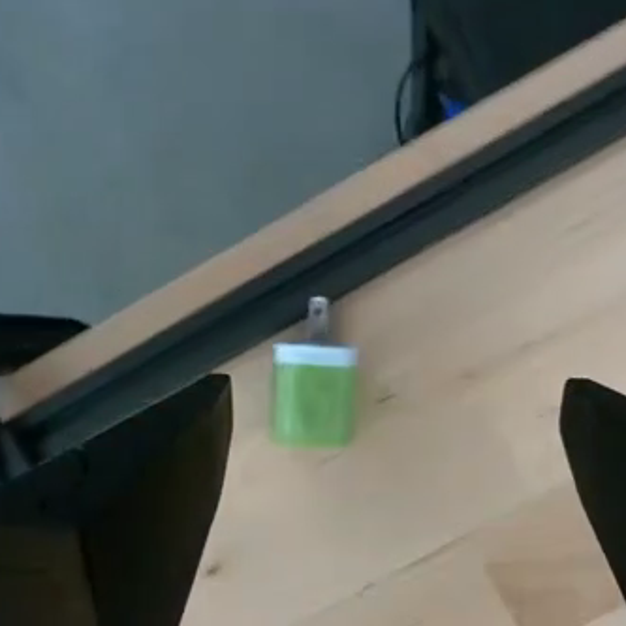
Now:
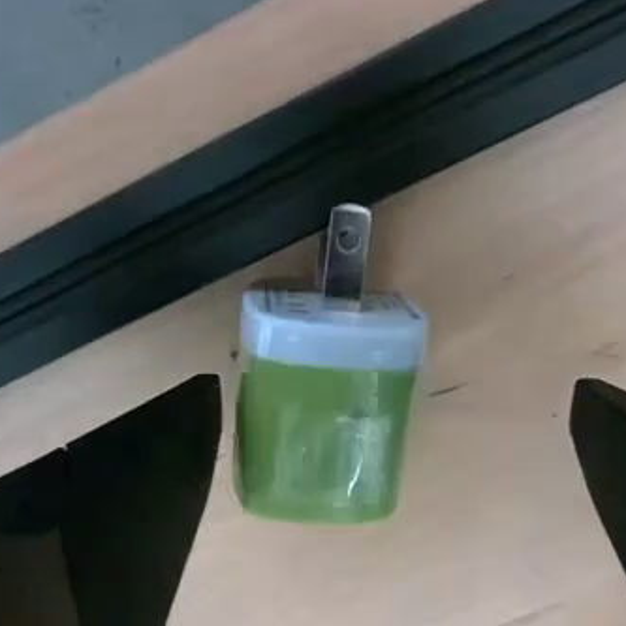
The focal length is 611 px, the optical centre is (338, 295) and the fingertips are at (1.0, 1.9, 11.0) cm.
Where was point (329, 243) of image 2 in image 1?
[310, 316]
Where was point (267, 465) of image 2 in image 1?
[287, 421]
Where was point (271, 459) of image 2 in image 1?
[289, 418]
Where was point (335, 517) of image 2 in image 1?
[317, 443]
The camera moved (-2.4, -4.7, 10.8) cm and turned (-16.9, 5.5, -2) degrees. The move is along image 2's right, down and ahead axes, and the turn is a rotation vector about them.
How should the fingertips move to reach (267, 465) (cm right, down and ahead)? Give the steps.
In image 1: (287, 421)
Lens distortion: small
Corrected for the turn = (287, 421) rotated by (16.9, -5.5, 2) degrees = (227, 236)
Disparity in y = 236 − 465 = -229 px
Pixels from centre = 236 − 295 = -59 px
Depth = (focal length × move down − pixels from centre × move ahead) / disparity = (611 × (-4.7) − (-59) × 10.8) / (-229) = (-2871.7 − (-637.2)) / (-229) = -2234.5 / (-229) = 9.8 cm
Right of the camera = (x − centre x) × depth / focal length = (267 − 338) × 9.8 / 611 = -1.1 cm
Down from the camera = (y − centre y) × depth / focal length = (465 − 295) × 9.8 / 611 = 2.7 cm
From the fingertips = (right, down, depth) − fingertips = (-1.1, 2.7, 9.8) − (1.0, 1.9, 11.0) = (-2.1, 0.8, -1.2) cm
Between the fingers? maybe
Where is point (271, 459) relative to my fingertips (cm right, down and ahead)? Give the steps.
In image 1: (289, 418)
Lens distortion: small
Corrected for the turn = (289, 418) rotated by (16.9, -5.5, 2) degrees = (229, 233)
Disparity in y = 233 − 459 = -226 px
Pixels from centre = 233 − 295 = -62 px
Depth = (focal length × move down − pixels from centre × move ahead) / disparity = (611 × (-4.7) − (-62) × 10.8) / (-226) = (-2871.7 − (-669.6)) / (-226) = -2202.1 / (-226) = 9.7 cm
Right of the camera = (x − centre x) × depth / focal length = (271 − 338) × 9.7 / 611 = -1.1 cm
Down from the camera = (y − centre y) × depth / focal length = (459 − 295) × 9.7 / 611 = 2.6 cm
From the fingertips = (right, down, depth) − fingertips = (-1.1, 2.6, 9.7) − (1.0, 1.9, 11.0) = (-2.1, 0.7, -1.3) cm
Between the fingers? maybe
